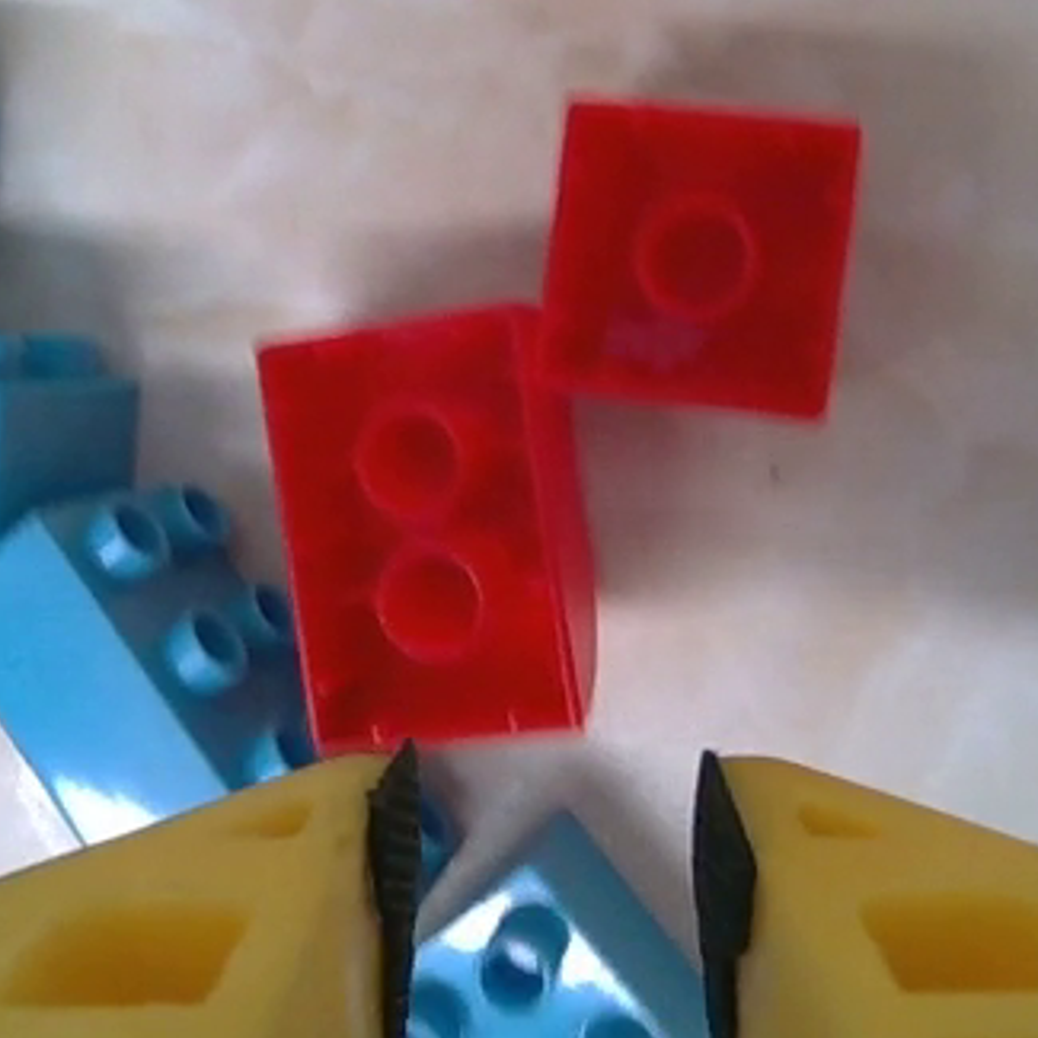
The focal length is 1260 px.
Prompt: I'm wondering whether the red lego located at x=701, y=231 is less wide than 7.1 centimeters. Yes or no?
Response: Yes

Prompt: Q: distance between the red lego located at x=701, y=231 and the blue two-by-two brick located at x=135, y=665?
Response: 7.8 centimeters

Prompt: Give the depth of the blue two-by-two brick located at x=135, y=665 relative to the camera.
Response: 13.8 centimeters

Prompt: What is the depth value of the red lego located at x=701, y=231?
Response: 13.5 centimeters

